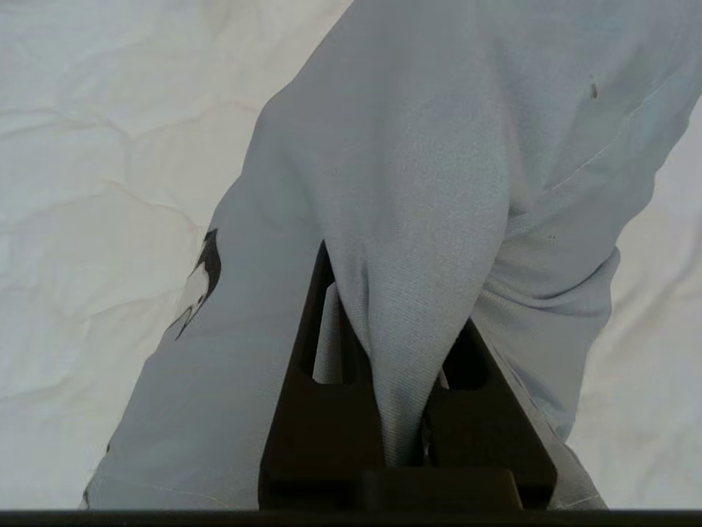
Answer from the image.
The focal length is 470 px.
Measured from the camera, the spot at (87, 136) is 0.720 m away.
For the spot at (55, 421) versus the spot at (663, 441), the deeper object is the spot at (55, 421).
Of the spot at (689, 148) and the spot at (31, 26), nearest the camera position is the spot at (689, 148).
The camera is separated from the spot at (136, 209) by 0.656 m.
The camera is separated from the spot at (243, 40) by 0.750 m.
